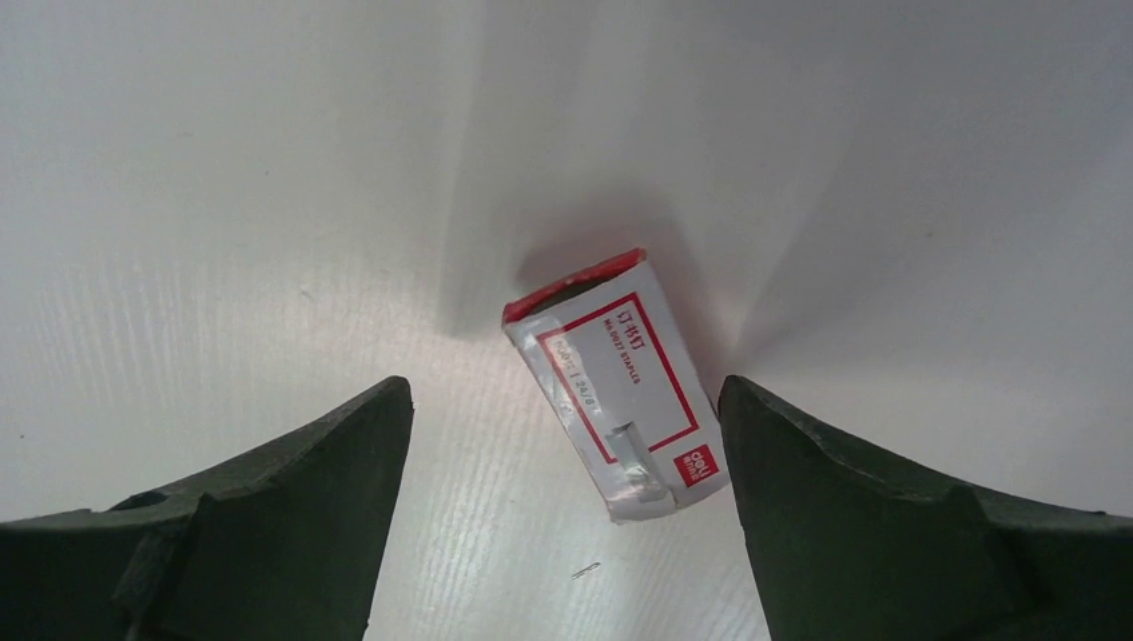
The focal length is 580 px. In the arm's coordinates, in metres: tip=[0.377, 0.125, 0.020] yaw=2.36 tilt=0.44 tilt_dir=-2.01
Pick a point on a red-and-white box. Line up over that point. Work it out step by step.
Red-and-white box: pixel (615, 387)
Where the gripper would land: (564, 386)
Offset right in the picture ≈ 0.013 m
Offset up in the picture ≈ 0.006 m
Picture right, in the arm's axes = (cos(yaw), sin(yaw)) = (cos(2.36), sin(2.36)) = (-0.710, 0.704)
Picture up, in the arm's axes = (-sin(yaw), cos(yaw)) = (-0.704, -0.710)
Move = offset right × picture right + offset up × picture up = 0.013 × (-0.710, 0.704) + 0.006 × (-0.704, -0.710) = (-0.013, 0.005) m
New position = tip + move = (0.377, 0.125) + (-0.013, 0.005) = (0.364, 0.130) m
Distance to move = √((-0.013)² + 0.005²) = 0.014 m
Lined up before the move (within 0.02 m)? 0.014 < 0.02, so yes
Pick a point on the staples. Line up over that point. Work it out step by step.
Staples: pixel (631, 474)
Where the gripper would land: (564, 386)
Offset right in the picture ≈ 0.018 m
Offset up in the picture ≈ -0.018 m
Picture right, in the arm's axes = (cos(yaw), sin(yaw)) = (cos(2.36), sin(2.36)) = (-0.710, 0.704)
Picture up, in the arm's axes = (-sin(yaw), cos(yaw)) = (-0.704, -0.710)
Move = offset right × picture right + offset up × picture up = 0.018 × (-0.710, 0.704) + (-0.018) × (-0.704, -0.710) = (0.000, 0.025) m
New position = tip + move = (0.377, 0.125) + (0.000, 0.025) = (0.377, 0.150) m
Distance to move = √(0.000² + 0.025²) = 0.025 m
Lined up before the move (within 0.02 m)? 0.025 ≥ 0.02, so no
